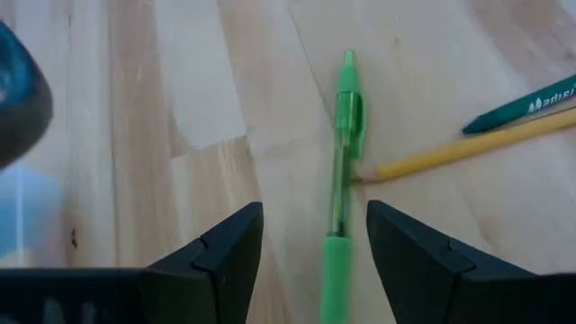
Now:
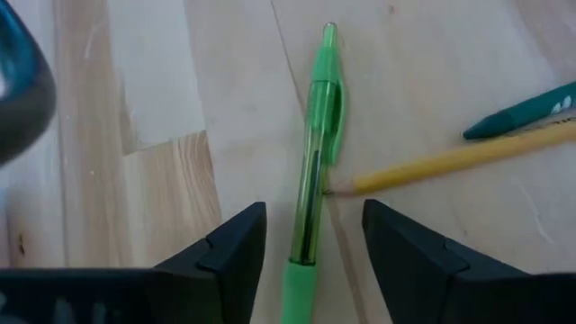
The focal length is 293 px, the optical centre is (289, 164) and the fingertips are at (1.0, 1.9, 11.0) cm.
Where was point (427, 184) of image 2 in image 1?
[437, 171]
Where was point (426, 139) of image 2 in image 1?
[433, 135]
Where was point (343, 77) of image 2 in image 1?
[363, 90]
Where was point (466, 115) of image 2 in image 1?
[462, 115]
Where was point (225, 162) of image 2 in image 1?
[265, 160]
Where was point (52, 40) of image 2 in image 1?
[107, 67]
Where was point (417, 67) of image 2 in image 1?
[421, 81]
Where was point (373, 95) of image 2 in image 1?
[388, 103]
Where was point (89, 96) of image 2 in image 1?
[140, 110]
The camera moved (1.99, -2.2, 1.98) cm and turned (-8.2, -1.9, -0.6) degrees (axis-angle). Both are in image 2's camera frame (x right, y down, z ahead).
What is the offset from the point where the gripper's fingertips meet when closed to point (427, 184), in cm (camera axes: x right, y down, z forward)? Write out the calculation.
Same point in image 1: (437, 171)
Lens distortion: small
Without the rotation = (437, 171) rotated by (8.2, 1.9, 0.6) degrees = (451, 130)
Shift in y = 130 - 184 = -54 px
Pixels from centre = 130 - 164 = -34 px
Depth = (focal length * move down - pixels from centre * move ahead) / shift = (293 * (-2.2) - (-34) * 1.98) / (-54) = (-644.6 - (-67.32)) / (-54) = -577.28 / (-54) = 10.7 cm
Right of the camera = (x - centre x) * depth / focal length = (427 - 289) * 10.7 / 293 = 5.0 cm
Down from the camera = (y - centre y) * depth / focal length = (184 - 164) * 10.7 / 293 = 0.7 cm
Offset = (right, down, depth) - fingertips = (5.0, 0.7, 10.7) - (1.0, 1.9, 11.0) = (4.0, -1.2, -0.3) cm
Between the fingers? maybe
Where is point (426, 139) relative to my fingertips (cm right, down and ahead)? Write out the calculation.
Same point in image 1: (433, 135)
Lens distortion: small
Without the rotation = (433, 135) rotated by (8.2, 1.9, 0.6) degrees = (450, 92)
Shift in y = 92 - 139 = -47 px
Pixels from centre = 92 - 164 = -72 px
Depth = (focal length * move down - pixels from centre * move ahead) / shift = (293 * (-2.2) - (-72) * 1.98) / (-47) = (-644.6 - (-142.56)) / (-47) = -502.04 / (-47) = 10.7 cm
Right of the camera = (x - centre x) * depth / focal length = (426 - 289) * 10.7 / 293 = 5.0 cm
Down from the camera = (y - centre y) * depth / focal length = (139 - 164) * 10.7 / 293 = -0.9 cm
Offset = (right, down, depth) - fingertips = (5.0, -0.9, 10.7) - (1.0, 1.9, 11.0) = (4.0, -2.8, -0.3) cm
Between the fingers? no
